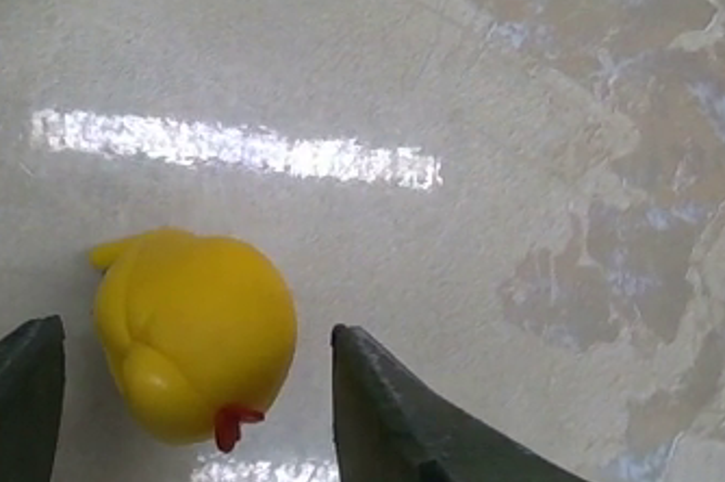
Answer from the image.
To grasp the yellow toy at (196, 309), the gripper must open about 3.3 cm.
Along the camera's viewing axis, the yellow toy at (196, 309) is 14.0 cm out.
